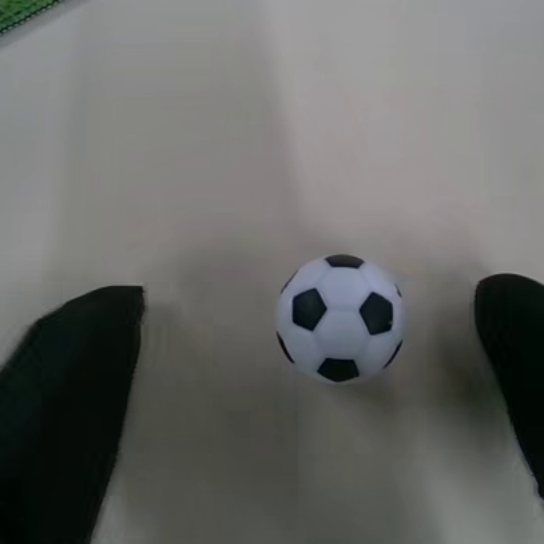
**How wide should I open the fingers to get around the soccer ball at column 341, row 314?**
I'd estimate 0.021 metres.

